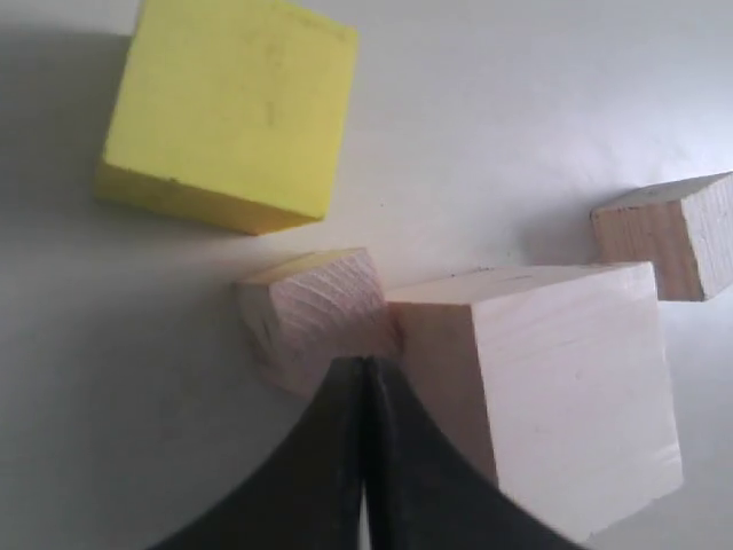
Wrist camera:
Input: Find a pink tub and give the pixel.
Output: No pink tub in this image
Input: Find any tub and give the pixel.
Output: No tub in view
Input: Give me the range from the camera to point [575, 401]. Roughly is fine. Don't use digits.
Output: Seventeen centimetres
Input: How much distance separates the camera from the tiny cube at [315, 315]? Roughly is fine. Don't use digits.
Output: Eighteen centimetres
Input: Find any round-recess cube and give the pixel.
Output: Round-recess cube not found
